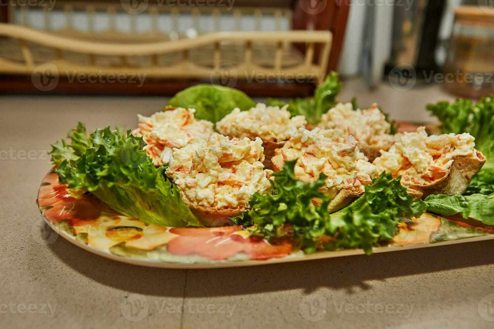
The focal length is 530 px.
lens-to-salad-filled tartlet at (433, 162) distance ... 32.2 cm.
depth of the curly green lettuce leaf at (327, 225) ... 26.7 cm.
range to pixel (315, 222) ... 27.0 cm.
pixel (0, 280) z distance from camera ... 27.7 cm.
